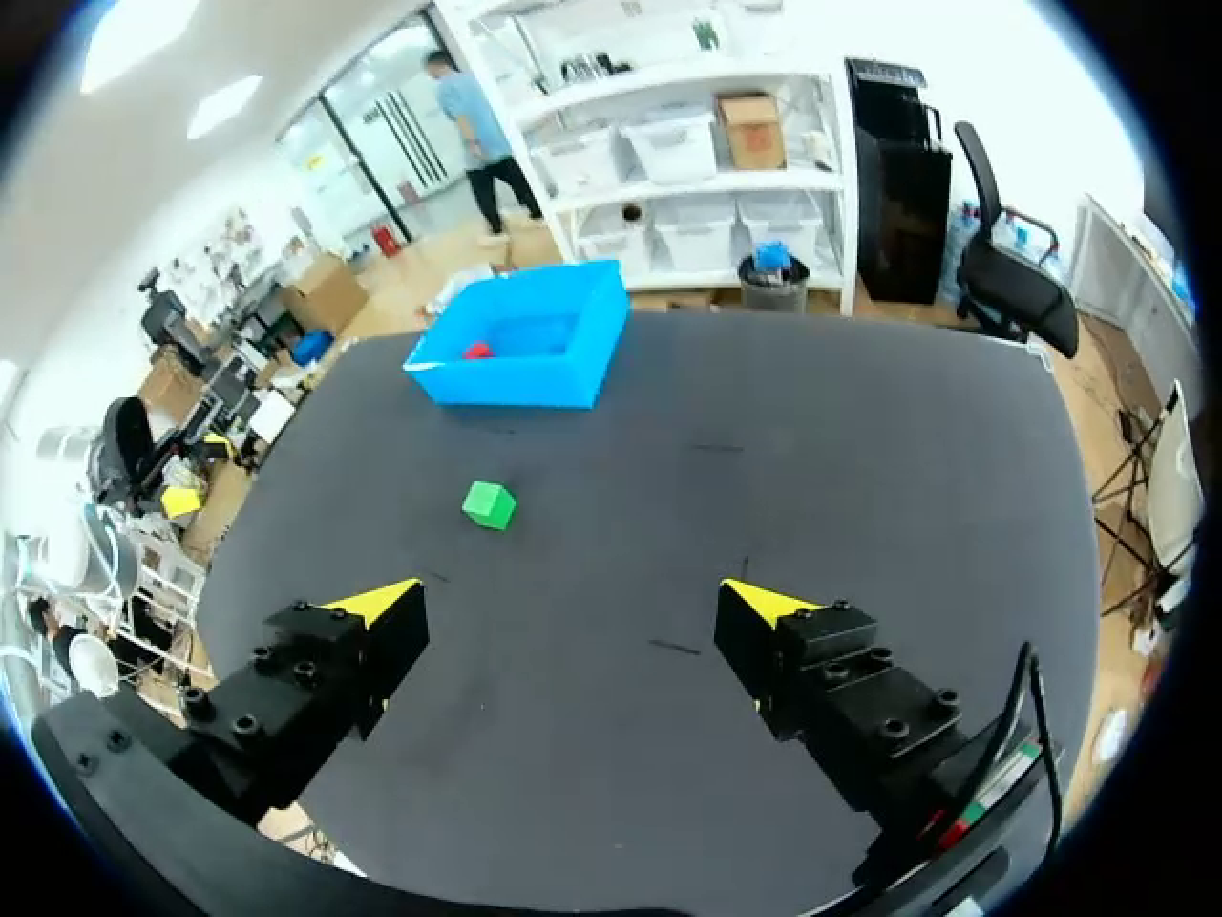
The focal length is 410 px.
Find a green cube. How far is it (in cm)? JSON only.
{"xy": [491, 505], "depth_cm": 32.3}
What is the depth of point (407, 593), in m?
0.090
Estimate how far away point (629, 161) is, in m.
1.176
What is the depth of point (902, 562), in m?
0.208
